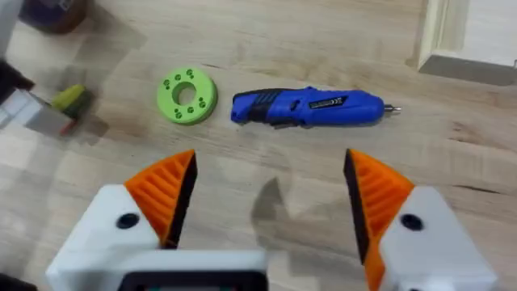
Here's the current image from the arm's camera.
the blue screwdriver_width: 5.0 centimeters
Euclidean the flat green disc located at [187, 96]–the blue screwdriver located at [307, 107]: 18.9 centimeters
the blue screwdriver estimated length: 20.3 centimeters
farther of the wooden box and the flat green disc: the flat green disc
